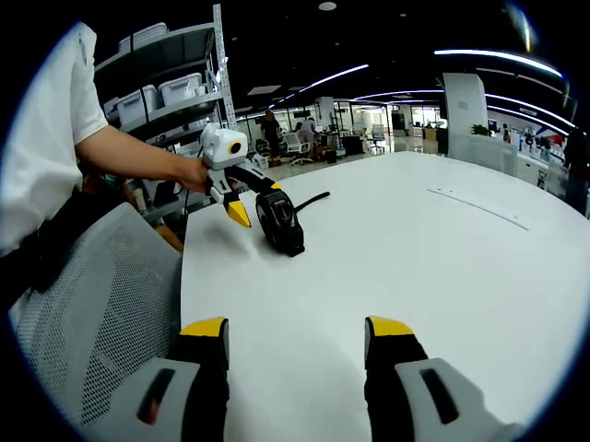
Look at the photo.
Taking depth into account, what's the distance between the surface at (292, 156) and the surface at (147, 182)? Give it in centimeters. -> 431.6 cm
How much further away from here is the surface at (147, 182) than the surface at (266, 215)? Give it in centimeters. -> 72.2 cm
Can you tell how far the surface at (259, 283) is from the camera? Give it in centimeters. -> 24.2 cm
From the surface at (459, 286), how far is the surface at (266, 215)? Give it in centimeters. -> 27.6 cm
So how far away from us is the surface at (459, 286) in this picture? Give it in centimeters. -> 16.2 cm
